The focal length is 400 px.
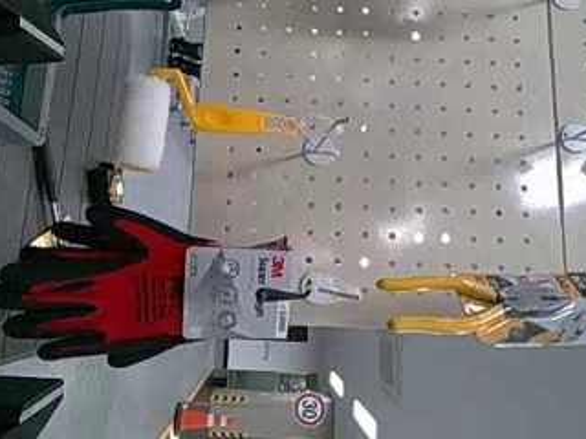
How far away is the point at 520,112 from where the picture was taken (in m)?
0.458

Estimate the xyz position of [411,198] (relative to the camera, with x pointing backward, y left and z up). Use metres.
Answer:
(-0.432, -0.125, 0.022)

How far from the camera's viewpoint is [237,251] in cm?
30.5

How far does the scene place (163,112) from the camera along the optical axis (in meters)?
0.342

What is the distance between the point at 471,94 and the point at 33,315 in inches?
18.99

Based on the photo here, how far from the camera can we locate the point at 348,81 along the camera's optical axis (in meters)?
0.448

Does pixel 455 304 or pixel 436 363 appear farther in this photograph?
pixel 436 363

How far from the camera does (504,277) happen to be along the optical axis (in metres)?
0.364

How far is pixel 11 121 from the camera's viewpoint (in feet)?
0.914

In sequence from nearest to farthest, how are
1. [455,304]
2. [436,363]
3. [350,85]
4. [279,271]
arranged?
[279,271], [455,304], [350,85], [436,363]

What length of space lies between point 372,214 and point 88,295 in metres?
0.282

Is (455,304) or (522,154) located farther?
(522,154)

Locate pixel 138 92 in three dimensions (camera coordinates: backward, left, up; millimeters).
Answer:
(-327, 132, 108)

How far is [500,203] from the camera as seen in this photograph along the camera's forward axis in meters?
0.440

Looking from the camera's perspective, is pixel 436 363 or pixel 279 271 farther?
pixel 436 363

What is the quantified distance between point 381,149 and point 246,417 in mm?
4780

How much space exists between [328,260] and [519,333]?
175 millimetres

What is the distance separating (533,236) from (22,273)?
484 millimetres

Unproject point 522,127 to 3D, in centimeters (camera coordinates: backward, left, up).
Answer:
(-45.5, -25.3, 10.3)

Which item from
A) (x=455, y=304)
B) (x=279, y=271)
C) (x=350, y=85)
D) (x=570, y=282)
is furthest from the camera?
(x=350, y=85)

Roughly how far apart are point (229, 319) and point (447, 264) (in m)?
0.241

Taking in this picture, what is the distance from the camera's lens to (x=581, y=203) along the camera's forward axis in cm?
44.7

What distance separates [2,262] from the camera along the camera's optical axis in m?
0.503
